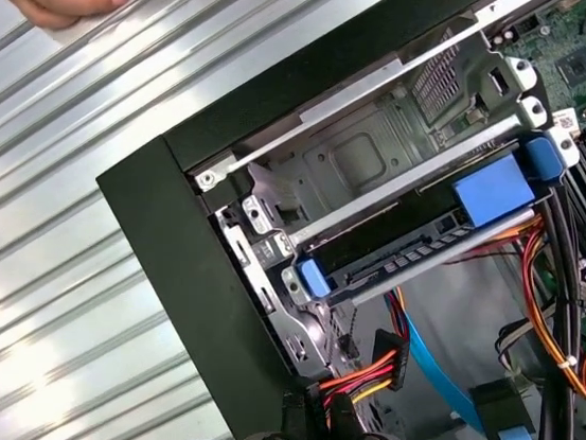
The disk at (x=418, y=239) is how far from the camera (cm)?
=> 18.1 cm.
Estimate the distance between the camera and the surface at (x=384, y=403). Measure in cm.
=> 33.8 cm.
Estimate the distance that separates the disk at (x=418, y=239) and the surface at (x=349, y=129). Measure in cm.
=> 17.0 cm.
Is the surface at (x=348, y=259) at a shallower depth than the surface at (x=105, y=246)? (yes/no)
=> Yes.
